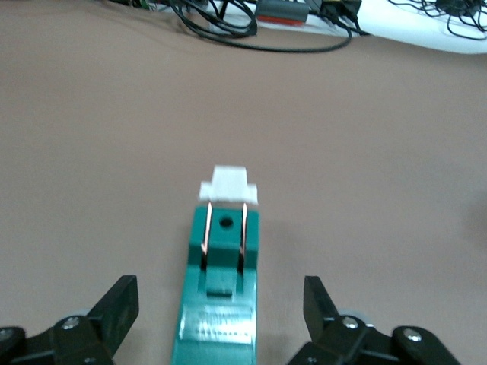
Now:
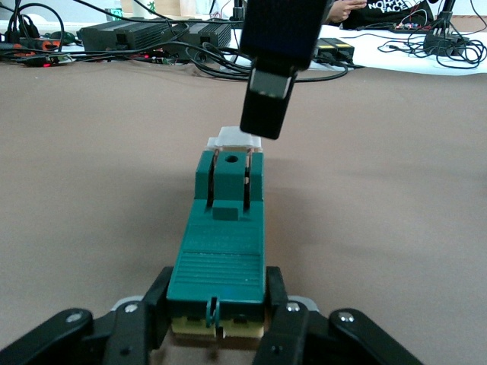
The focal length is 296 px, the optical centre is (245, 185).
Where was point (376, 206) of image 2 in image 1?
[363, 247]
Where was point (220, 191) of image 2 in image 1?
[213, 259]
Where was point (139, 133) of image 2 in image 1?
[120, 127]
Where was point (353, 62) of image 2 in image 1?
[358, 23]
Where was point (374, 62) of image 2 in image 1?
[381, 24]
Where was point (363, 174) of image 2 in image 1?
[354, 202]
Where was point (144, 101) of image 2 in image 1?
[123, 73]
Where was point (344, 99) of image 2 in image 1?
[344, 84]
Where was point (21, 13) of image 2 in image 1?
out of view
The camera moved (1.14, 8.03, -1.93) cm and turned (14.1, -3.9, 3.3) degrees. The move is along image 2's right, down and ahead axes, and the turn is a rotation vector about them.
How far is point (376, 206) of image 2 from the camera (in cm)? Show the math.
Same point in image 1: (363, 247)
Lens distortion: small
Corrected for the turn = (363, 247) rotated by (-14.1, 3.9, -3.3) degrees = (405, 324)
Shift in y = 324 - 206 = 118 px
Pixels from centre = 324 - 185 = 139 px
Depth = (focal length · move down - pixels from centre · move ahead) / shift = (296 · 8.03 - 139 · (-1.93)) / 118 = (2376.88 - (-268.27)) / 118 = 2645.15 / 118 = 22.4 cm
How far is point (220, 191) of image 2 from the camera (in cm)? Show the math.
Same point in image 1: (213, 259)
Lens distortion: small
Corrected for the turn = (213, 259) rotated by (-14.1, 3.9, -3.3) degrees = (238, 344)
Shift in y = 344 - 191 = 153 px
Pixels from centre = 344 - 185 = 159 px
Depth = (focal length · move down - pixels from centre · move ahead) / shift = (296 · 8.03 - 159 · (-1.93)) / 153 = (2376.88 - (-306.87)) / 153 = 2683.75 / 153 = 17.5 cm
